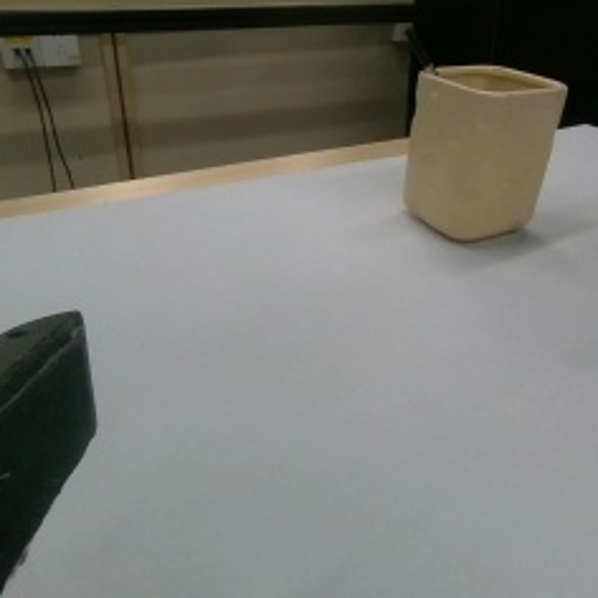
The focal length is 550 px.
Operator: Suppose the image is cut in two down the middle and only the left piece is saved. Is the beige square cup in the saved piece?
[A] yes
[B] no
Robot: [B]
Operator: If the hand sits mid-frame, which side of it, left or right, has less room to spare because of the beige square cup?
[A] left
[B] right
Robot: [B]
